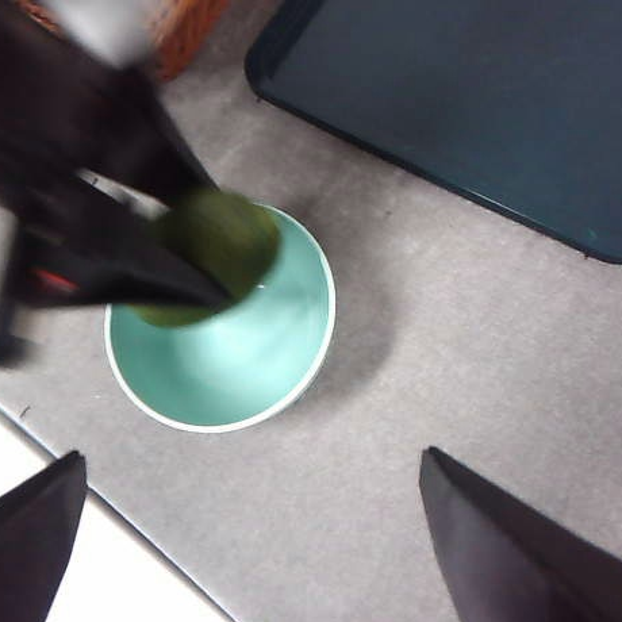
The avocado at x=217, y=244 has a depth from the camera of 23 cm.
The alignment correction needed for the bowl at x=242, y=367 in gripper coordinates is 1 cm to the left and 7 cm down.
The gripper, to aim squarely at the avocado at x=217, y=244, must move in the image up.
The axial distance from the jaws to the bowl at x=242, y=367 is 20 cm.
